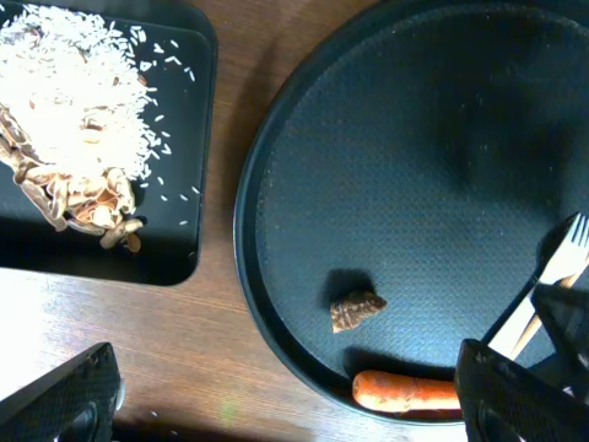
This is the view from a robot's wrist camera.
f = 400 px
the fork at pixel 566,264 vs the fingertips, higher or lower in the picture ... higher
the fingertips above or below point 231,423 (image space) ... above
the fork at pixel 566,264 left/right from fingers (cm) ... 23.1 right
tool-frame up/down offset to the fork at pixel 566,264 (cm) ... 10.5 down
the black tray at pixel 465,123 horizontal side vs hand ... right
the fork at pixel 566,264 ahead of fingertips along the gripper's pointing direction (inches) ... 8.3
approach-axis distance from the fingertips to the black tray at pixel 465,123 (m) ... 0.231
